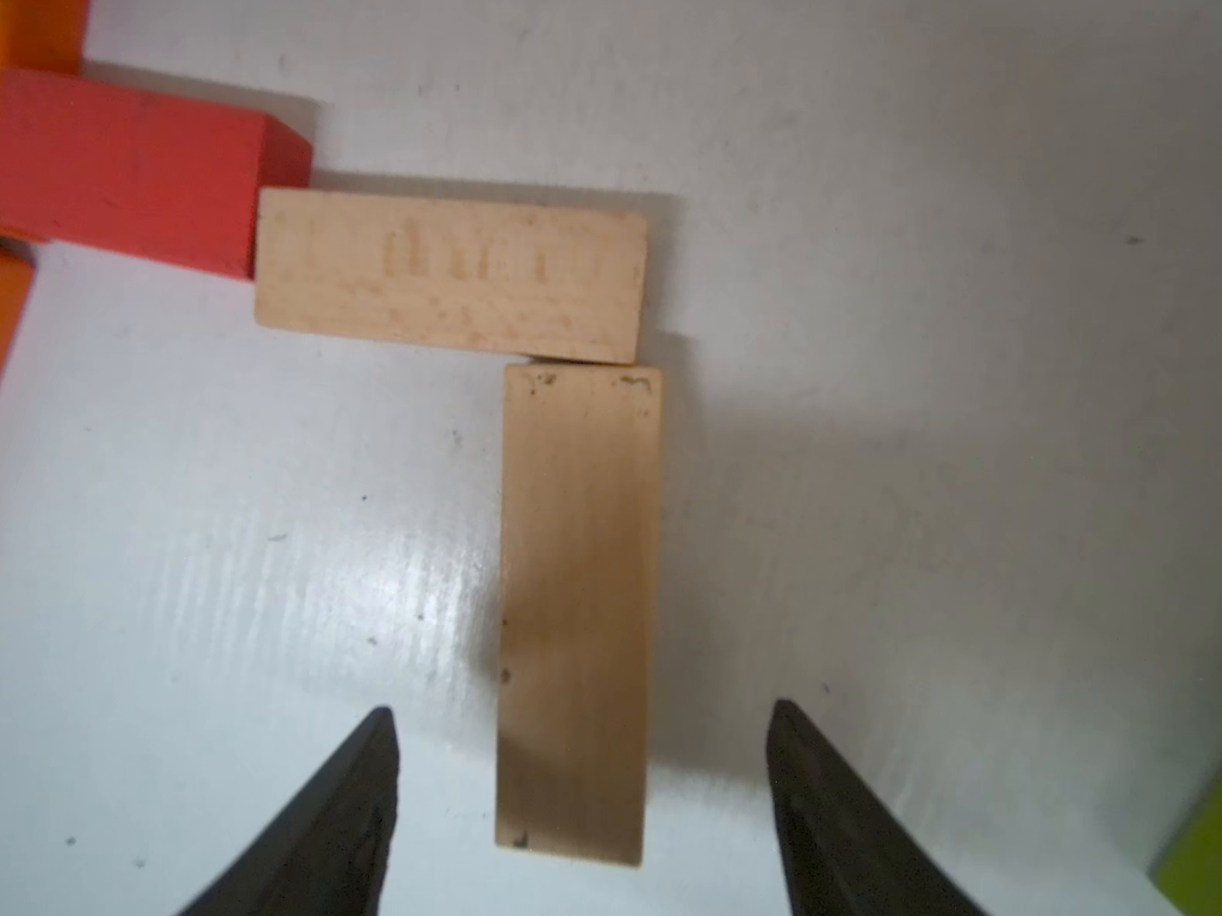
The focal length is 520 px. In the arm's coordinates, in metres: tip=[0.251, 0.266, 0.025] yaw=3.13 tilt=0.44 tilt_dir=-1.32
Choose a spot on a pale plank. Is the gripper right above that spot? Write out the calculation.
Pale plank: pixel (574, 615)
Spot straight below the gripper: (572, 739)
Error right in the image ≈ 0.001 m
Error up in the image ≈ 0.022 m
Image right, in the arm's axes = (cos(yaw), sin(yaw)) = (cos(3.13), sin(3.13)) = (-1.000, 0.012)
Image up, in the arm's axes = (-sin(yaw), cos(yaw)) = (-0.012, -1.000)
Move = error right * image right + error up * image up = 0.001 * (-1.000, 0.012) + 0.022 * (-0.012, -1.000) = (-0.001, -0.022) m
Target = tip + move = (0.251, 0.266) + (-0.001, -0.022) = (0.250, 0.244) m
Distance to move = sqrt((-0.001)^2 + (-0.022)^2) = 0.022 m
Lined up (within 0.02 m)? 0.022 >= 0.02, so no
